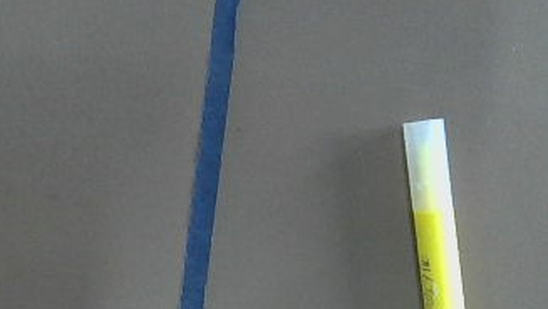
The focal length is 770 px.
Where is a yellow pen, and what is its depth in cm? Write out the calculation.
Position in the image: (426, 136)
Opposite edges: (422, 286), (462, 282)
Span in the image = √((462 - 422)² + (286 - 282)²) = 40 px
True span ≈ 1.6 cm
Depth = focal length × true span / span in the image = 770 × 1.6 / 40 = 30.8 cm
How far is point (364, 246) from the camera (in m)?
0.318
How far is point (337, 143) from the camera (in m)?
0.316
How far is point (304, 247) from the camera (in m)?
0.319
